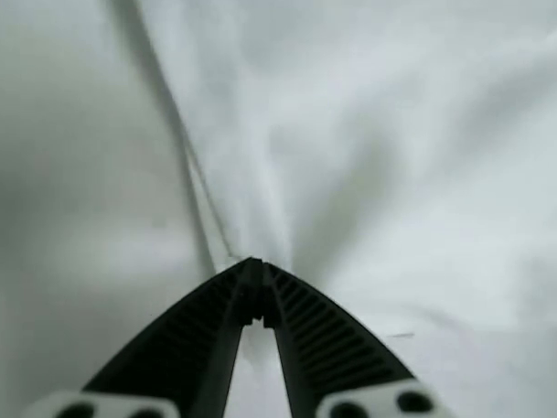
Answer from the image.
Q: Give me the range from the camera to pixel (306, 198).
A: 13.9 cm
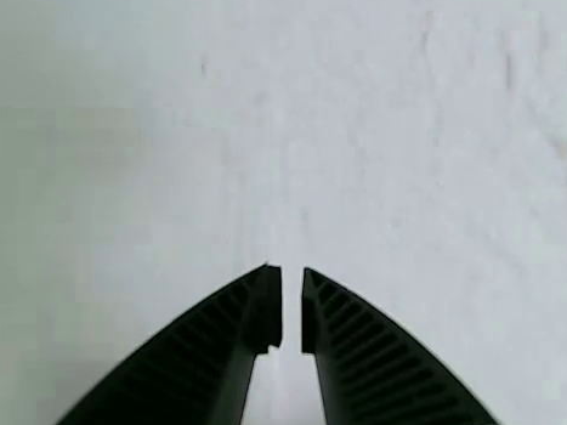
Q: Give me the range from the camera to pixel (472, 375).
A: 24.6 cm
